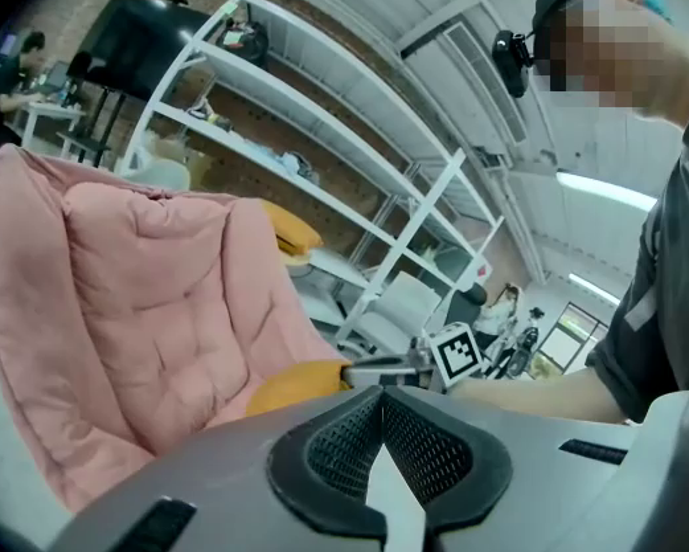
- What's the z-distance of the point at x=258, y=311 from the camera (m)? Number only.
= 0.556
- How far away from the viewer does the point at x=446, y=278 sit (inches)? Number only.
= 79.1
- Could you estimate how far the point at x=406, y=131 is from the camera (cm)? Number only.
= 143.0
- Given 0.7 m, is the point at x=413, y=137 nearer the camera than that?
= No
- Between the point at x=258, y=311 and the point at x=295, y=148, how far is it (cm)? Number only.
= 167.2
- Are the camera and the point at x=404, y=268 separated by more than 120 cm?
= Yes
